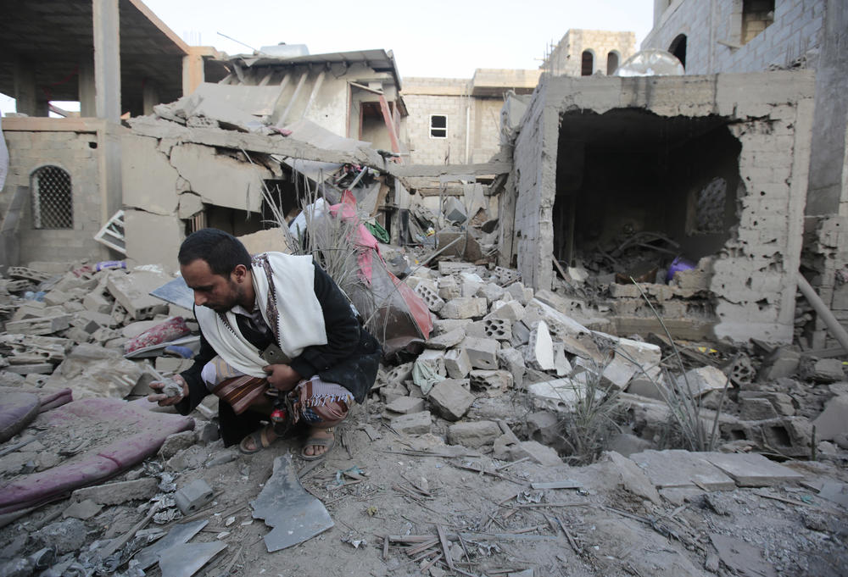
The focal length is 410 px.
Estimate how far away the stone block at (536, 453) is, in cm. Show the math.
Opposite edges: (509, 452), (562, 463)
True size ≈ 32.2 cm
Size in pixels = sqrt((562 - 509)^2 + (463 - 452)^2) = 54 px
Depth = focal length * true size / size in pixels = 410 * 32.2 / 54 = 244.5 cm
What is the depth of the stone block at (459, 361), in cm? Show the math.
Opposite edges: (458, 347), (458, 379)
True size ≈ 29.0 cm
Size in pixels = 379 - 347 = 32 px
Depth = focal length * true size / size in pixels = 410 * 29.0 / 32 = 371.6 cm
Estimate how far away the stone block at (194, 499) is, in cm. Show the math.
Opposite edges: (176, 507), (209, 484)
True size ≈ 17.4 cm
Size in pixels = sqrt((209 - 176)^2 + (507 - 484)^2) = 40 px
Depth = focal length * true size / size in pixels = 410 * 17.4 / 40 = 178.3 cm
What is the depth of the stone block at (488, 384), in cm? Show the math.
Opposite edges: (469, 382), (513, 382)
True size ≈ 41.3 cm
Size in pixels = 513 - 469 = 44 px
Depth = focal length * true size / size in pixels = 410 * 41.3 / 44 = 384.8 cm
